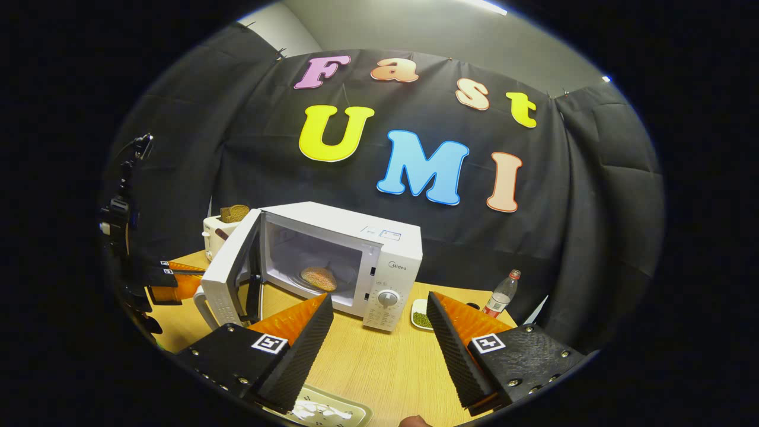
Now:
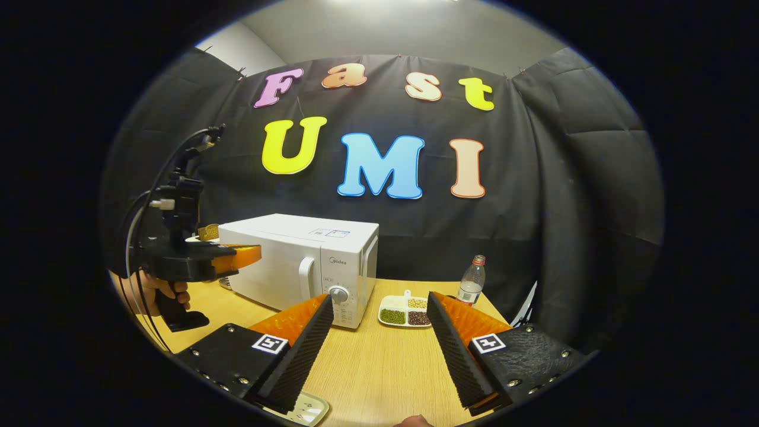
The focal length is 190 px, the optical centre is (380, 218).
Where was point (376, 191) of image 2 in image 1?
[415, 192]
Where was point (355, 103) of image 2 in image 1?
[403, 100]
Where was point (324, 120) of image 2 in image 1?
[371, 111]
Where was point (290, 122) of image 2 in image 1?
[334, 108]
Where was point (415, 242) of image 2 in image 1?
[446, 247]
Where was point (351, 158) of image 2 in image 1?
[395, 155]
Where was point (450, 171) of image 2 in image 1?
[489, 182]
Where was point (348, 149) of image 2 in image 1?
[394, 146]
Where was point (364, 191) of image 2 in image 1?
[404, 190]
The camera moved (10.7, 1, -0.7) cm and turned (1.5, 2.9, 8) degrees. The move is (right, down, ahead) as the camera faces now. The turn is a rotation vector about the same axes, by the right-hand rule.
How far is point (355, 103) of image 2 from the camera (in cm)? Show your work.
Same point in image 1: (403, 100)
Lens distortion: too large to triangulate
Estimated depth: about 73.2 cm
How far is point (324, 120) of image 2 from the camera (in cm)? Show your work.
Same point in image 1: (371, 111)
Lens distortion: too large to triangulate
Estimated depth: about 74.0 cm
